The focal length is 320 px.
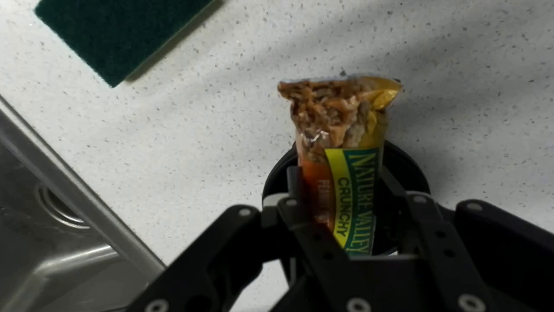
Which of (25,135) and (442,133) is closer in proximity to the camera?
(442,133)

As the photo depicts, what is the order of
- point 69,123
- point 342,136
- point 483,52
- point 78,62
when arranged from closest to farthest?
point 342,136
point 483,52
point 78,62
point 69,123

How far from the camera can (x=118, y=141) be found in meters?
0.298

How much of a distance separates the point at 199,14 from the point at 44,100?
0.170 meters

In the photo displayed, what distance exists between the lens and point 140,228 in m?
0.365

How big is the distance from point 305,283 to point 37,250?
2.404 ft

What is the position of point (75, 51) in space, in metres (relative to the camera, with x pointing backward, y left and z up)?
(-0.233, 0.150, 0.074)

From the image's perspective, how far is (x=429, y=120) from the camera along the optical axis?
0.256 meters

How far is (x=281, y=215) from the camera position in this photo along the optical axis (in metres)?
0.117

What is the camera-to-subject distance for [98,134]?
0.296 m

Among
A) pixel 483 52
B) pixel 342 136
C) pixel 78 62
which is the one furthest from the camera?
pixel 78 62

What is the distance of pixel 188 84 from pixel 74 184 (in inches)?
7.23

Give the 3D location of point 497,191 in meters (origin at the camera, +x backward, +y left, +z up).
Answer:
(-0.288, -0.198, -0.036)

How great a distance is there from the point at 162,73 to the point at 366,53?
0.160 metres

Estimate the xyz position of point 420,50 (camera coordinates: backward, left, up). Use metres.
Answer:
(-0.226, -0.101, 0.073)

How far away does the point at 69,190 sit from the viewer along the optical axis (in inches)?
13.34

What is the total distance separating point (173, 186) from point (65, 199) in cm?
13.1

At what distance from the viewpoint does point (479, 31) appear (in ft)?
0.709

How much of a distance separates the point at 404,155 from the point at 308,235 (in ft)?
0.426

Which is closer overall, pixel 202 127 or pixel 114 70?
pixel 114 70

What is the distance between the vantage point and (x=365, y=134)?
13.8 centimetres

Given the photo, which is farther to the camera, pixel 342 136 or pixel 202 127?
pixel 202 127

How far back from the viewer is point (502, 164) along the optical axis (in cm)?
27.1
